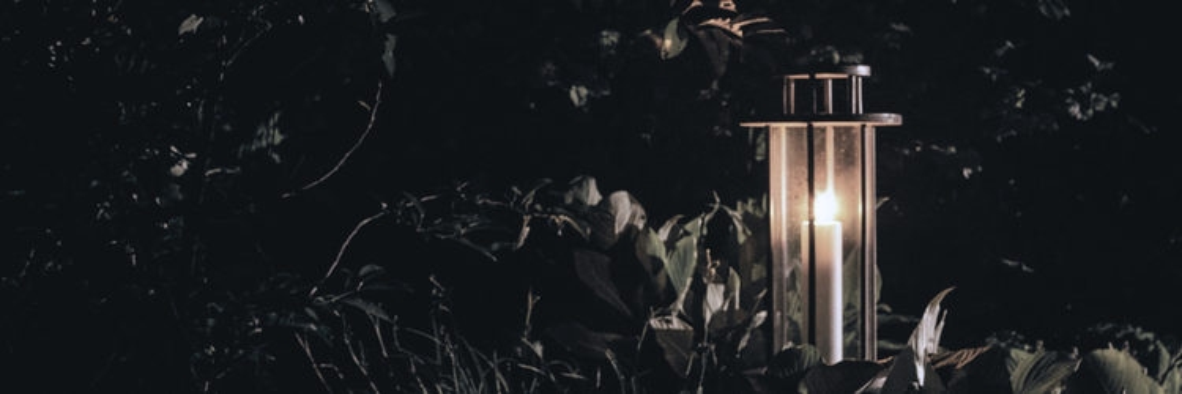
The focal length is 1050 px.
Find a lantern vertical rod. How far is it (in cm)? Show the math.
Position in the image: (870, 248)
Endpoints: (867, 125), (870, 358)
Size in the image = √((870 − 867)² + (358 − 125)²) = 233 px
Real size ≈ 32.9 cm
Distance from the camera = focal length × real size / size in the image = 1050 × 32.9 / 233 = 148.3 cm
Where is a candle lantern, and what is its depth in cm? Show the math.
Position in the image: (821, 210)
Endpoints: (818, 68), (828, 361)
Size in the image = √((828 − 818)² + (361 − 68)²) = 293 px
Real size ≈ 41.0 cm
Distance from the camera = focal length × real size / size in the image = 1050 × 41.0 / 293 = 146.9 cm
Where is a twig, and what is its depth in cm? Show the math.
Position in the image: (350, 150)
Endpoints: (286, 197), (380, 81)
Size in the image = √((380 − 286)² + (197 − 81)²) = 149 px
Real size ≈ 20.9 cm
Distance from the camera = focal length × real size / size in the image = 1050 × 20.9 / 149 = 147.3 cm
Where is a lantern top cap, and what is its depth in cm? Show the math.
Position in the image: (828, 71)
Endpoints: (777, 76), (869, 70)
Size in the image = √((869 − 777)² + (76 − 70)²) = 92 px
Real size ≈ 12.2 cm
Distance from the camera = focal length × real size / size in the image = 1050 × 12.2 / 92 = 139.2 cm
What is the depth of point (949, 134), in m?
2.15
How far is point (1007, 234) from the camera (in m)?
2.20
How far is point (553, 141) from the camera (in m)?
2.03
